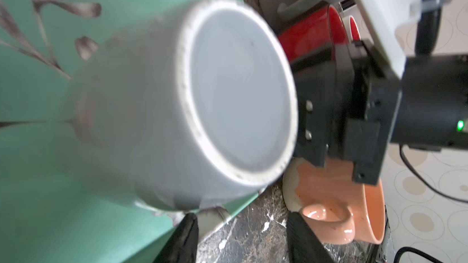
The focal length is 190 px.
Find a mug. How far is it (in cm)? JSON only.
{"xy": [340, 207], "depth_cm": 18.1}
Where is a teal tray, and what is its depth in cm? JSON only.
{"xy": [54, 235], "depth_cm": 9.2}
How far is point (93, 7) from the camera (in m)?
0.119
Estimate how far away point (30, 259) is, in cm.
8.6
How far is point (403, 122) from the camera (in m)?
0.112
